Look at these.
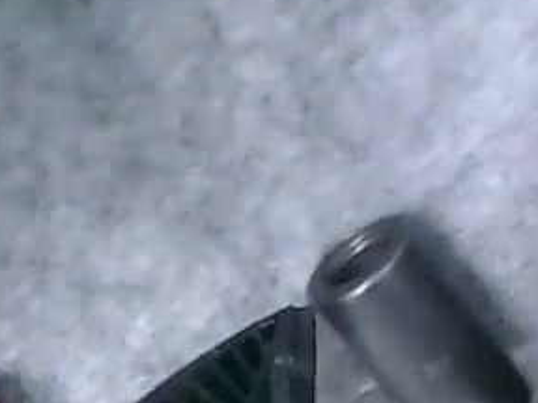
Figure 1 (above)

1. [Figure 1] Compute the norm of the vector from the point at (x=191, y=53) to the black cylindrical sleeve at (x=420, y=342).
The distance of the point at (x=191, y=53) from the black cylindrical sleeve at (x=420, y=342) is about 5.0 centimeters.
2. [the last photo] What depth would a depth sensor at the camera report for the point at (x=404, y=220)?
The depth of the point at (x=404, y=220) is 12.4 centimeters.
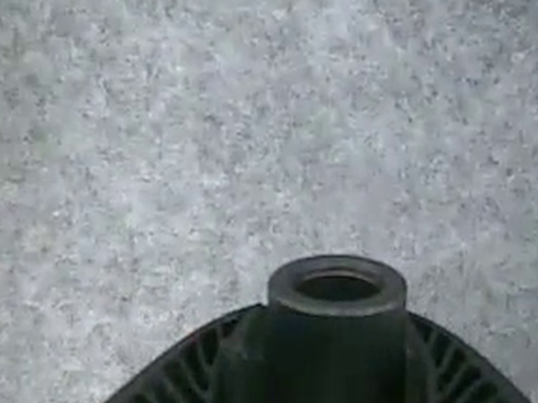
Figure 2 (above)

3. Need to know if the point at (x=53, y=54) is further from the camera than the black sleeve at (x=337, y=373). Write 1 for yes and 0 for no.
1
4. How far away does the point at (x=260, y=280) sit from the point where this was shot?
Looking through the camera, the point at (x=260, y=280) is about 24.7 centimeters away.
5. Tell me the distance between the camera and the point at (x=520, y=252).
The range from the camera to the point at (x=520, y=252) is 23.3 centimeters.
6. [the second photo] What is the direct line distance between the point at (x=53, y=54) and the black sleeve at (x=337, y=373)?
Going straight from the point at (x=53, y=54) to the black sleeve at (x=337, y=373) covers 16.4 centimeters.
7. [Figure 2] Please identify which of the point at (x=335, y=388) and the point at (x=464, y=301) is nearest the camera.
Between the point at (x=464, y=301) and the point at (x=335, y=388), the nearer to the camera turns out to be the point at (x=335, y=388).
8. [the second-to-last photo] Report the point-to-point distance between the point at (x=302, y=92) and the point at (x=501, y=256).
From the point at (x=302, y=92) to the point at (x=501, y=256) it is 4.0 centimeters.
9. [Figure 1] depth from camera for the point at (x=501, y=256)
Measured from the camera, the point at (x=501, y=256) is 12.7 centimeters away.
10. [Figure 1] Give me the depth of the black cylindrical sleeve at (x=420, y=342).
The black cylindrical sleeve at (x=420, y=342) is at a depth of 11.5 centimeters.
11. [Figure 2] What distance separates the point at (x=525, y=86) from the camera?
From where the picture was taken, the point at (x=525, y=86) is about 22.6 centimeters away.
